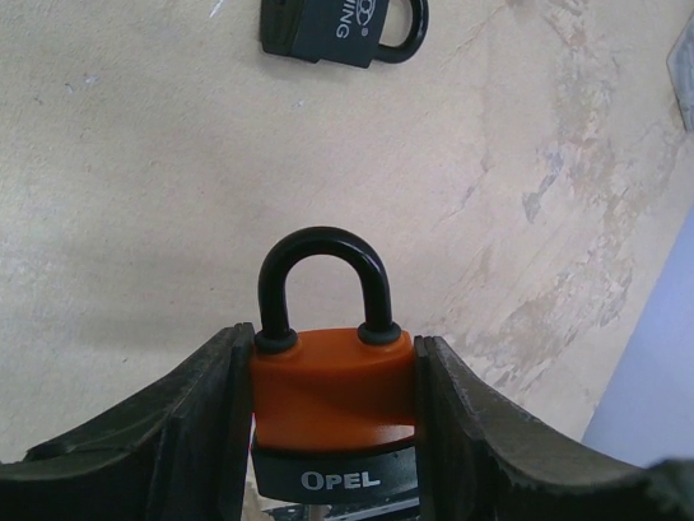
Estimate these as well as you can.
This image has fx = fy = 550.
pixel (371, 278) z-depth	132mm
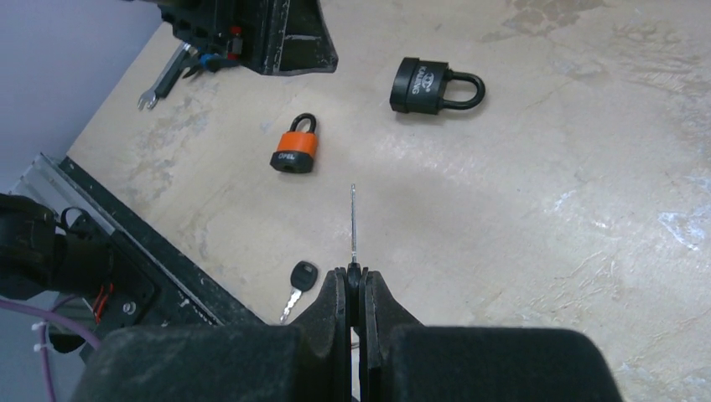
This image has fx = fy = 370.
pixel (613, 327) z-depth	262mm
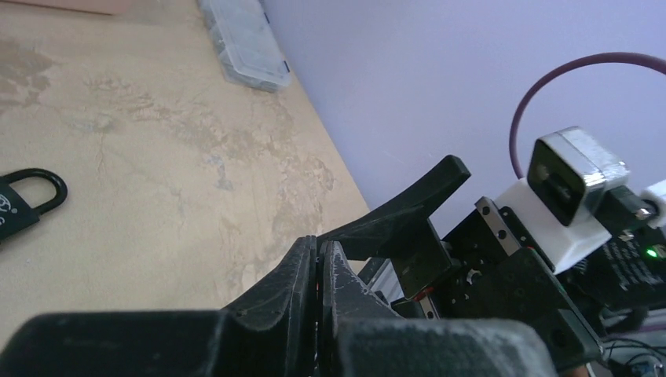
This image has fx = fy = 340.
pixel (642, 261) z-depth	205mm
